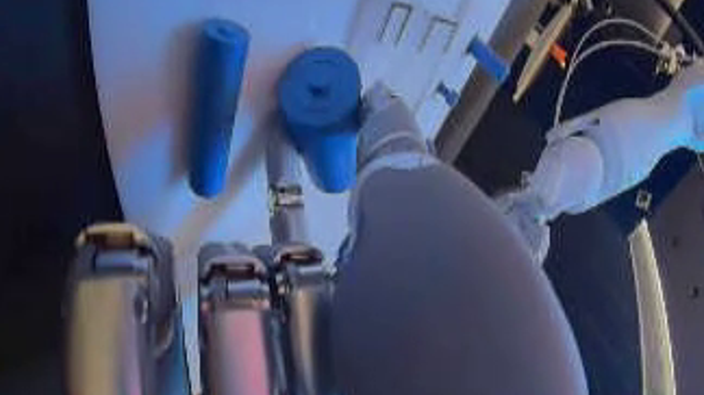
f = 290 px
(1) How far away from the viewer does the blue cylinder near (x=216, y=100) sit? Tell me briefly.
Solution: Looking through the camera, the blue cylinder near (x=216, y=100) is about 3.2 in away.
